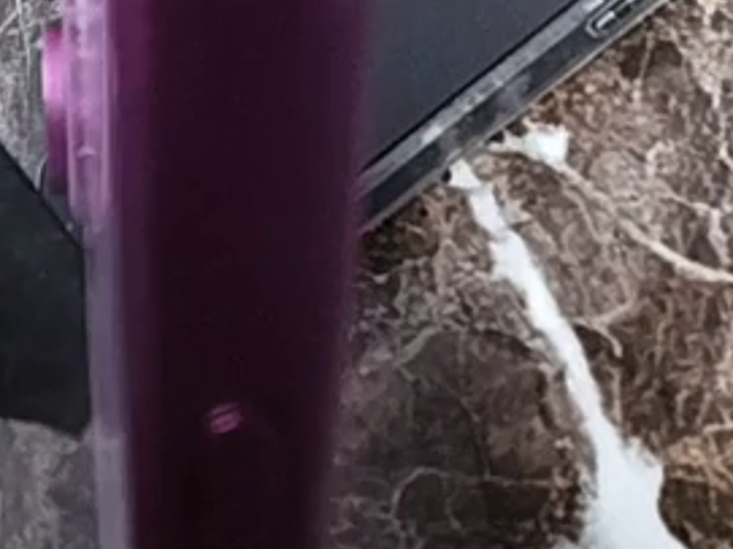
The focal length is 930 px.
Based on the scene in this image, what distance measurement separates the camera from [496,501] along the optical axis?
5.21 inches

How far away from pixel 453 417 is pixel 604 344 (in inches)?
1.04

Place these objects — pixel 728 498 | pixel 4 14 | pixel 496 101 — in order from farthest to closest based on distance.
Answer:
pixel 4 14, pixel 496 101, pixel 728 498

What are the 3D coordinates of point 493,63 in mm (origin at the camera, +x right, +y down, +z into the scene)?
(21, -33, 145)

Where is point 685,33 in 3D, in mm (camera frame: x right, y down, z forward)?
(49, -36, 133)

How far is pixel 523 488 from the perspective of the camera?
130mm

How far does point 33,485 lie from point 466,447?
0.12m

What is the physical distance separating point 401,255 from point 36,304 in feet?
0.23

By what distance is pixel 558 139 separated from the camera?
0.14 meters

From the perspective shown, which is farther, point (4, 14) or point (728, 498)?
point (4, 14)

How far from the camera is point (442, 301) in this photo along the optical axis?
0.15m

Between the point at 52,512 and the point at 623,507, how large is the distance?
0.430ft

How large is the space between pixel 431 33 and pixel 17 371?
90mm

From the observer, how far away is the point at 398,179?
0.505 ft

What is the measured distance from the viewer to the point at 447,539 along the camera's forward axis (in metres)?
0.14

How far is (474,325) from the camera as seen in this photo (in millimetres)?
143

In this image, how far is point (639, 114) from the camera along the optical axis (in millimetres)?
134

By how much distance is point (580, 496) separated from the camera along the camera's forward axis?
0.12m

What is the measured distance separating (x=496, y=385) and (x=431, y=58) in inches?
2.14

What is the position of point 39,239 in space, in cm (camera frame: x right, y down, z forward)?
(-3.6, -0.4, 9.8)

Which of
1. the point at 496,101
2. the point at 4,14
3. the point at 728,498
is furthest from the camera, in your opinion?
the point at 4,14
